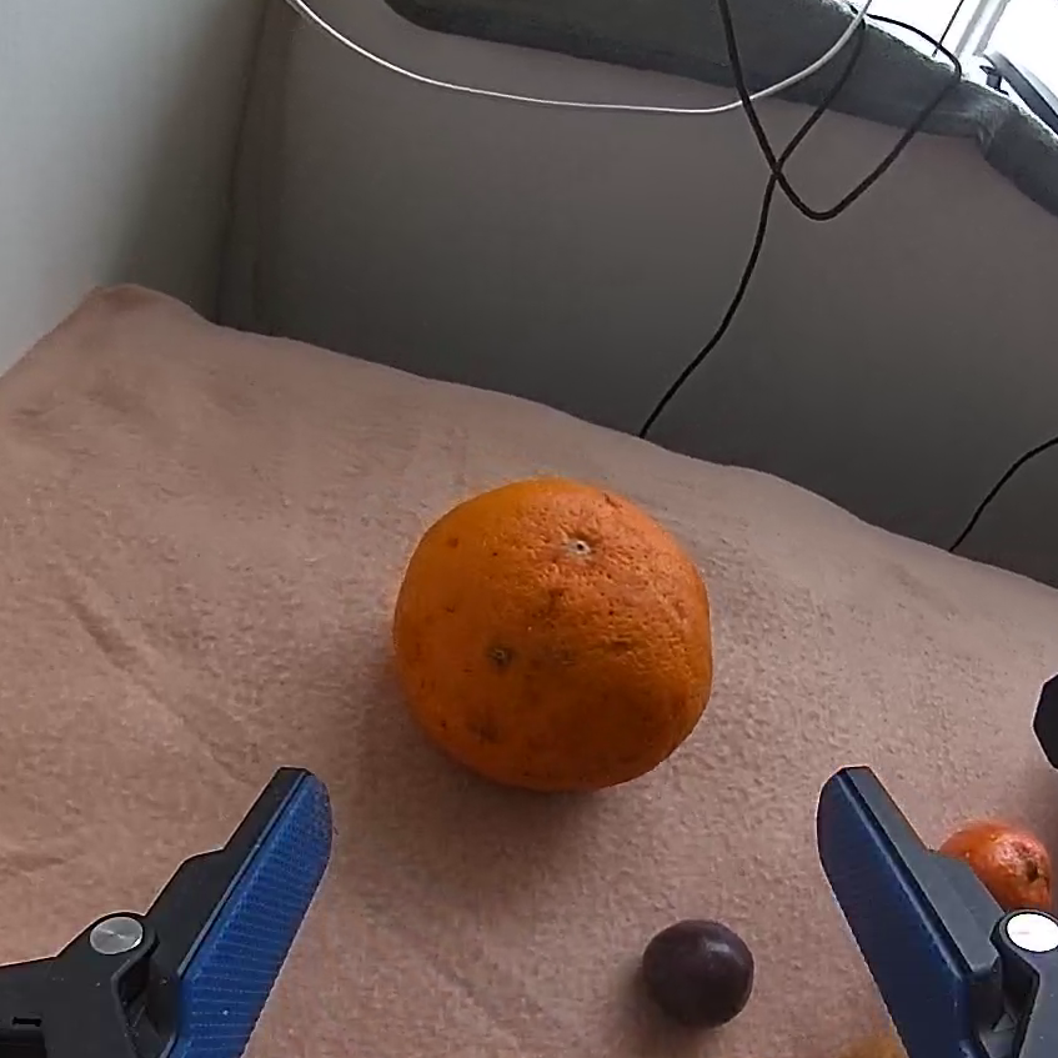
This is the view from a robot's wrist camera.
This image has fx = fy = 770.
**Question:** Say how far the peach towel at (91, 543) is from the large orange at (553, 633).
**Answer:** 12.6 cm

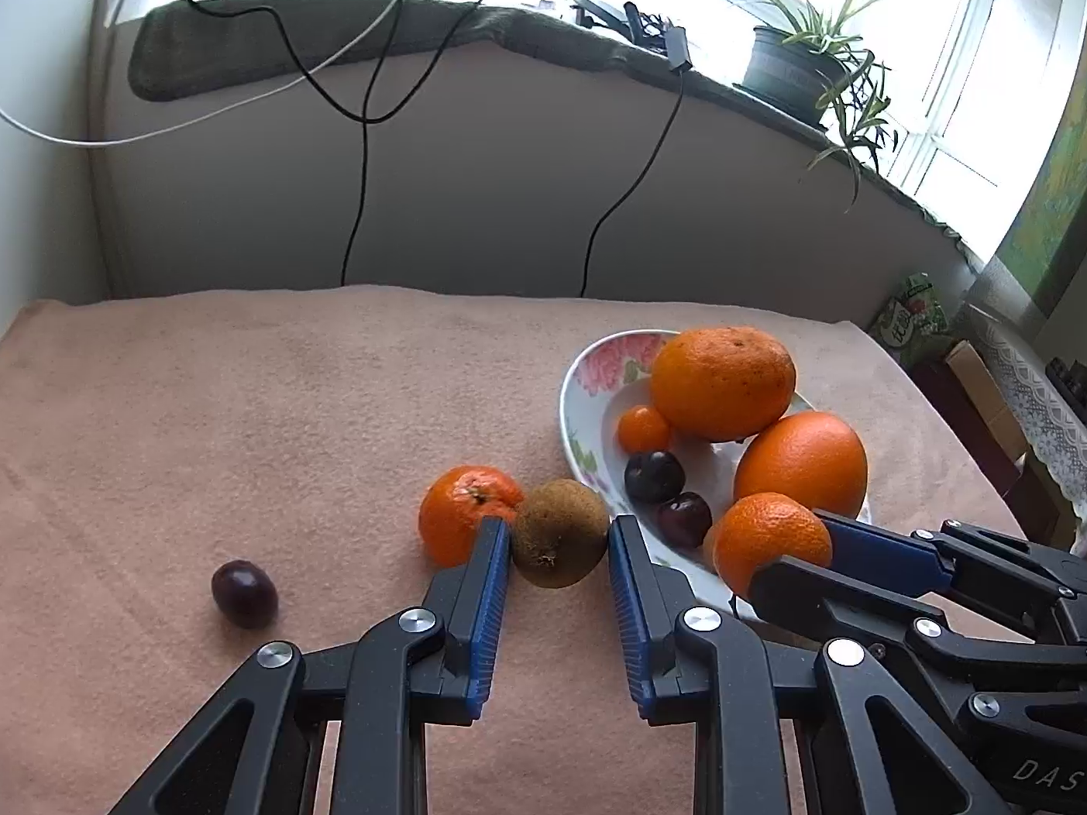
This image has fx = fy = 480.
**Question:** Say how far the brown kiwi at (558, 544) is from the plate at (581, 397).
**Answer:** 11.2 cm

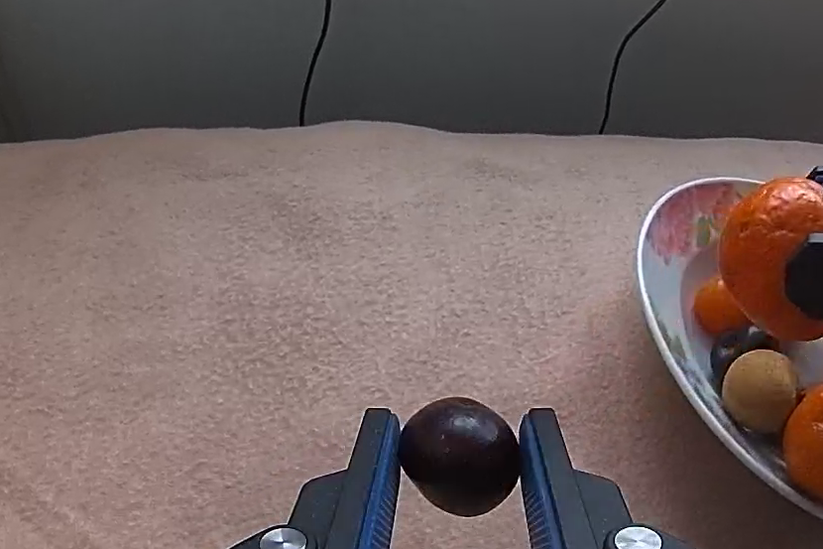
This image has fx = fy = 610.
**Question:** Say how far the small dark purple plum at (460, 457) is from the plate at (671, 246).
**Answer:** 15.6 cm

